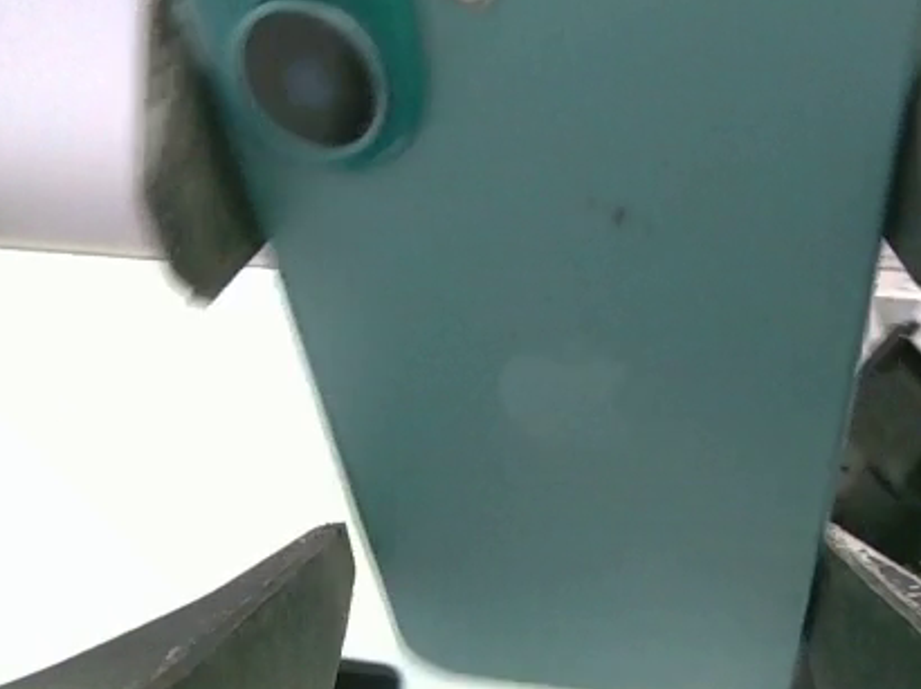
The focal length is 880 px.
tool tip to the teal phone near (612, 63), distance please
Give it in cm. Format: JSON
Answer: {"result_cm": 8.6}
